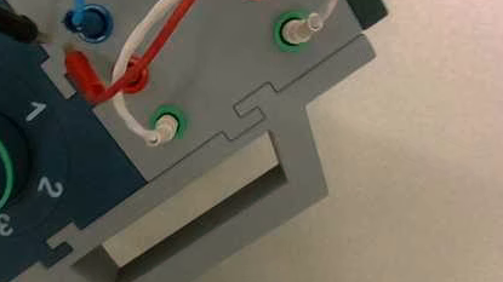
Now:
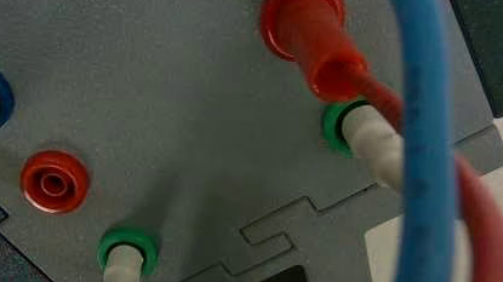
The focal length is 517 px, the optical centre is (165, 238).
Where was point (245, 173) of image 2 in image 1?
[234, 67]
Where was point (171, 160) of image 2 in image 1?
[194, 60]
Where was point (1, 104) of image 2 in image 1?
[106, 26]
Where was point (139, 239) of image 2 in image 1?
[175, 111]
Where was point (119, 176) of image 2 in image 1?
[165, 71]
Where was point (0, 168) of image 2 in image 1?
[100, 67]
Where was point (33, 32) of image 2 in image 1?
out of view
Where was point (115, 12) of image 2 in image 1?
out of view
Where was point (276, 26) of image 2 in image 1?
out of view
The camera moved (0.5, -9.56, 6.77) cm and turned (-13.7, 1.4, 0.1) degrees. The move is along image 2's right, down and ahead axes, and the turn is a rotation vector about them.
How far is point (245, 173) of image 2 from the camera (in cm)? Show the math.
Same point in image 1: (234, 67)
Lens distortion: small
Corrected for the turn = (234, 67) rotated by (13.7, -1.4, -0.1) degrees = (228, -84)
Parallax in y = -84 - 173 = -257 px
Pixels from centre = -84 - 238 = -322 px
Depth = (focal length · move down - pixels from centre · move ahead) / parallax = (517 · (-9.56) - (-322) · 6.77) / (-257) = (-4942.52 - (-2179.94)) / (-257) = -2762.58 / (-257) = 10.7 cm
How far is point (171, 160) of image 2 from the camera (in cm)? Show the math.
Same point in image 1: (194, 60)
Lens distortion: small
Corrected for the turn = (194, 60) rotated by (13.7, -1.4, -0.1) degrees = (184, -94)
Parallax in y = -94 - 160 = -254 px
Pixels from centre = -94 - 238 = -332 px
Depth = (focal length · move down - pixels from centre · move ahead) / parallax = (517 · (-9.56) - (-332) · 6.77) / (-254) = (-4942.52 - (-2247.64)) / (-254) = -2694.88 / (-254) = 10.6 cm
